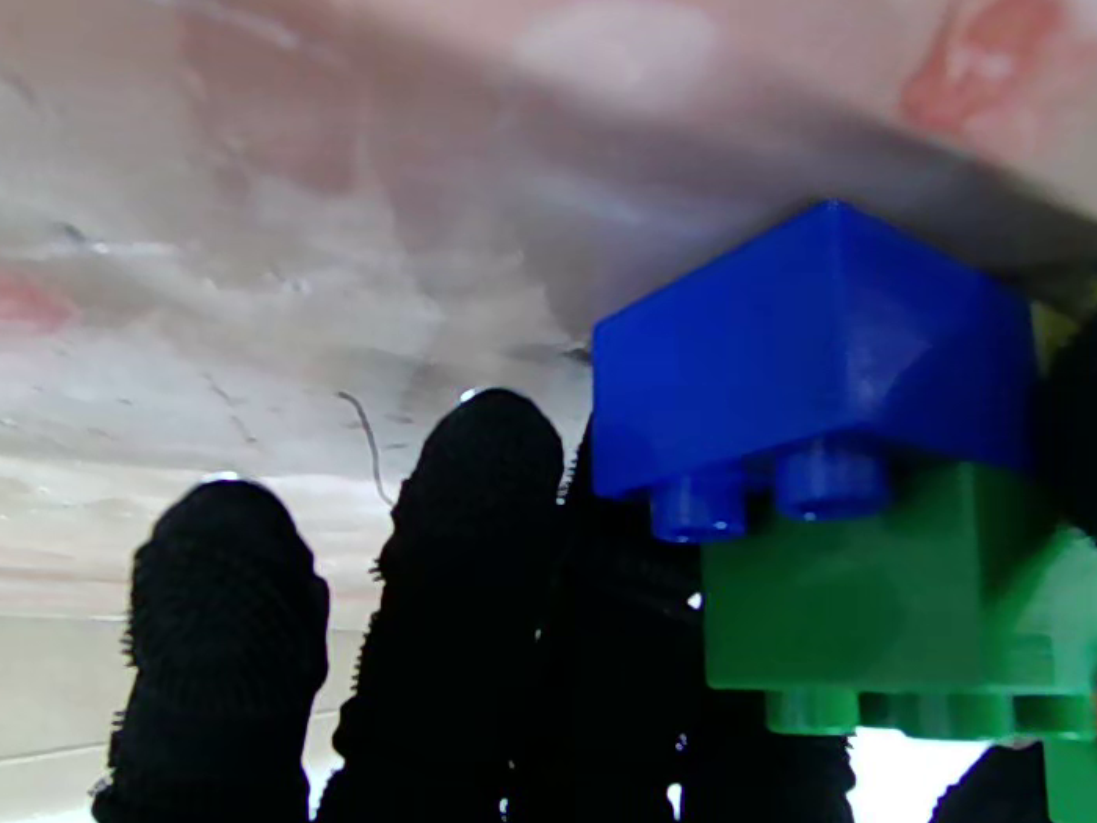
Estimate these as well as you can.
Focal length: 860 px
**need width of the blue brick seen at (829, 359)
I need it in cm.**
Best guess: 2.4 cm.

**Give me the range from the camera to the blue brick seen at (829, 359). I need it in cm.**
6.6 cm from the camera.

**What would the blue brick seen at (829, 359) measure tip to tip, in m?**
close to 0.041 m

